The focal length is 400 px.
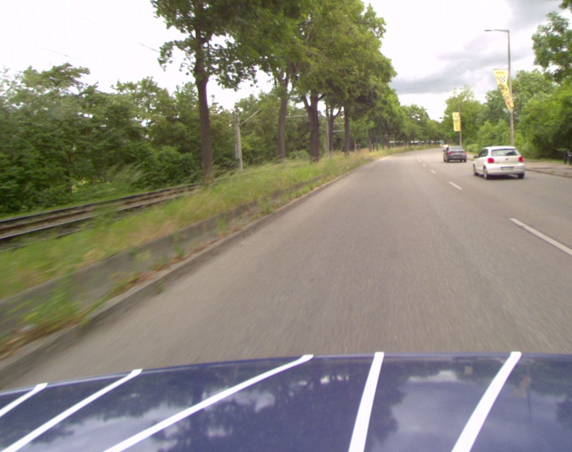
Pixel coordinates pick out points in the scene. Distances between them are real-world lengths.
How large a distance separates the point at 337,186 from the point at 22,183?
15.1 meters

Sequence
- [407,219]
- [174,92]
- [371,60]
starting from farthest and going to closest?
[174,92] > [371,60] > [407,219]

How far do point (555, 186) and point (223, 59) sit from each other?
38.9ft

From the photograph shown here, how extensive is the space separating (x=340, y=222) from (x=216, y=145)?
36955 millimetres

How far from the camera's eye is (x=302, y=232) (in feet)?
27.7

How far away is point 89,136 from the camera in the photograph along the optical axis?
2614 cm

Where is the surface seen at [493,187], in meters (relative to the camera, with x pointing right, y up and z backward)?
(7.33, 1.21, -13.16)

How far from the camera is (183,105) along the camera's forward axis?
36.6 m

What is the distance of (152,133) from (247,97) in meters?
26.3

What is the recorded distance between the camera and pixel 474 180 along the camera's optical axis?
1587 cm

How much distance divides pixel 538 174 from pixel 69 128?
2486 cm

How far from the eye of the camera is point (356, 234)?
7.86 meters

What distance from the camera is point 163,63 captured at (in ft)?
35.6

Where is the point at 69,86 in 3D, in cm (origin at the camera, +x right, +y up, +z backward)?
(-1250, 843, -2658)

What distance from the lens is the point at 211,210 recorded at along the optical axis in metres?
8.65

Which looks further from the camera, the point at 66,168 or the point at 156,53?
the point at 66,168

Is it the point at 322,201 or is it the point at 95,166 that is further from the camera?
the point at 95,166

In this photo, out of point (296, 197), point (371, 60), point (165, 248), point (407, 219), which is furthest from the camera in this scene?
point (371, 60)

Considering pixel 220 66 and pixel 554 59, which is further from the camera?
pixel 554 59

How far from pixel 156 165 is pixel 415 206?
86.2 ft

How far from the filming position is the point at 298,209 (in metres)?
11.5

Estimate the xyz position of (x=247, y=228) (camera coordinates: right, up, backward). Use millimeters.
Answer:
(-669, -26, -8359)

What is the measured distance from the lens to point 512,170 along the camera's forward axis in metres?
13.9
